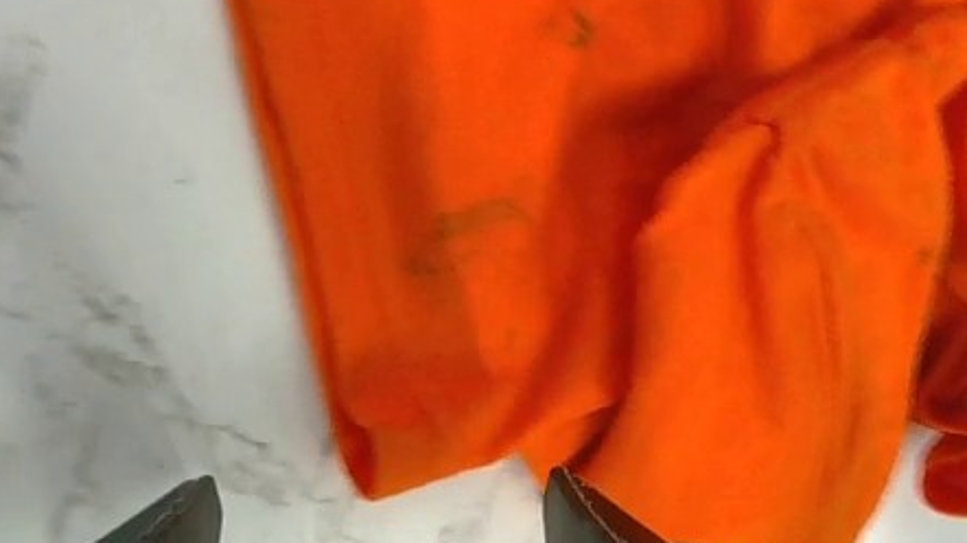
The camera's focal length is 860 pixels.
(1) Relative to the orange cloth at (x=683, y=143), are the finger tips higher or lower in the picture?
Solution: lower
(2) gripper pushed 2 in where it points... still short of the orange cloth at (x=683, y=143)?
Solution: yes
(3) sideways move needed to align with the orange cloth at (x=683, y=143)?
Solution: right: 0.068 m
